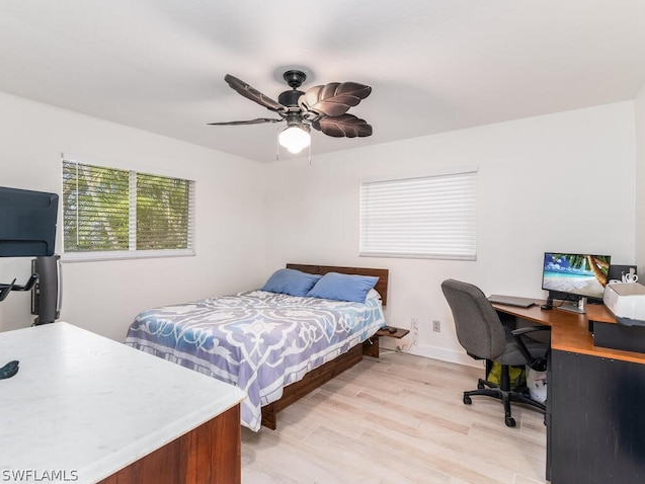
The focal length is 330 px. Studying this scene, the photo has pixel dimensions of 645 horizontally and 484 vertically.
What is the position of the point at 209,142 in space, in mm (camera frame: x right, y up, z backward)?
(-1293, 1133, -3795)

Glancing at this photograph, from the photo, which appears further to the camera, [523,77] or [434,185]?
[434,185]

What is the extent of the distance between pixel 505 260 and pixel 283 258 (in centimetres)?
277

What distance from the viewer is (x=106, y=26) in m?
1.74

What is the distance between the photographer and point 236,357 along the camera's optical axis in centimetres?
212

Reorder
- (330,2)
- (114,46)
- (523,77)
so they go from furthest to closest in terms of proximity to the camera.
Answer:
(523,77) → (114,46) → (330,2)

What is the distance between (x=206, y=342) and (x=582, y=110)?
11.6ft

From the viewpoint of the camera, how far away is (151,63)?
2.09 m

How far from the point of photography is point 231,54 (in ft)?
6.49

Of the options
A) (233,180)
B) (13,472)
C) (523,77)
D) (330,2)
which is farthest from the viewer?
(233,180)

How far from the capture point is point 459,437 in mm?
2202

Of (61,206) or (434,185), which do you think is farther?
(434,185)

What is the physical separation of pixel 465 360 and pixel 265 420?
2146 millimetres

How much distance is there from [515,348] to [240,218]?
3.44 m

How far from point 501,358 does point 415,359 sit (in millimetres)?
1254

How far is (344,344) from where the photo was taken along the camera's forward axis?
292 centimetres

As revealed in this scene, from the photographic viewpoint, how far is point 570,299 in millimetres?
2717

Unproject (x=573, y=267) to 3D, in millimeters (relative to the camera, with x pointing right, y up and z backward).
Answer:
(1996, -207, -2658)

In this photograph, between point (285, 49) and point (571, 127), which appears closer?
point (285, 49)

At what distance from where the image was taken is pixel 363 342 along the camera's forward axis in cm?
355

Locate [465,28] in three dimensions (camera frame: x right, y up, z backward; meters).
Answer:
(0.75, 1.12, -1.75)

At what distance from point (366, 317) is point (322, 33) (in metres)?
2.45

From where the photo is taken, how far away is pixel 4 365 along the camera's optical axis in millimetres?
1032
